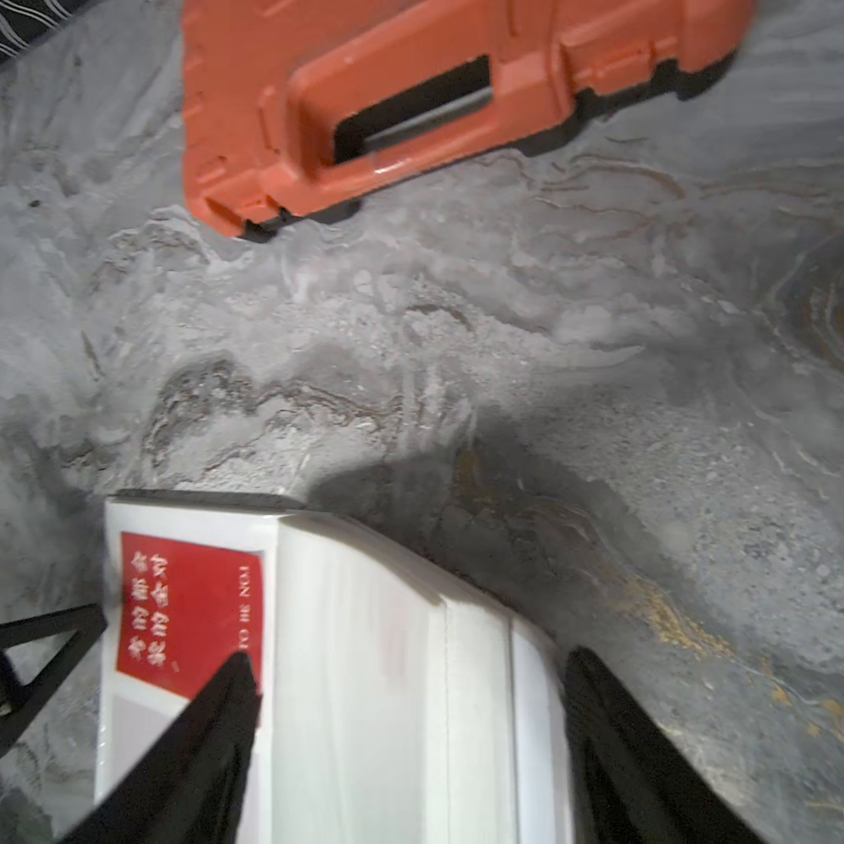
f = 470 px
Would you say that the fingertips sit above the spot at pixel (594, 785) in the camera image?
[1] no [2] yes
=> 2
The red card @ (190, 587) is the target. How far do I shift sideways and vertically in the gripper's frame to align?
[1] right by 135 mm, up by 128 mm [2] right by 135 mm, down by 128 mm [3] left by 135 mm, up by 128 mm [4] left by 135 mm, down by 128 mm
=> 4
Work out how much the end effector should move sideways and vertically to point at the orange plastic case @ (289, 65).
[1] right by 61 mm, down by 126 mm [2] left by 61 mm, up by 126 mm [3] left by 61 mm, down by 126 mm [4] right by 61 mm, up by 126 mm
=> 2
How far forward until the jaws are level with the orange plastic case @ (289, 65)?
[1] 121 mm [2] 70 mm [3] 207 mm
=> 3
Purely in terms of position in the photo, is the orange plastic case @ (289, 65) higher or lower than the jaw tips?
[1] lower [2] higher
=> 2
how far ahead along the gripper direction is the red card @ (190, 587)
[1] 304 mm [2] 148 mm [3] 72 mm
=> 2
